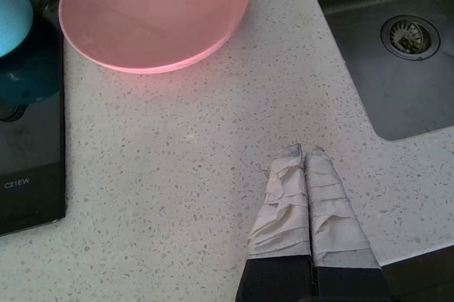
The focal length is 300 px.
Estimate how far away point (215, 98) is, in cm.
29.6
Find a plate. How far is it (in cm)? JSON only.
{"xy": [152, 32], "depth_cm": 34.7}
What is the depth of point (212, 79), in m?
0.305
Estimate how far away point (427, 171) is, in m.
0.267
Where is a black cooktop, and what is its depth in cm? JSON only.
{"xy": [16, 161], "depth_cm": 26.6}
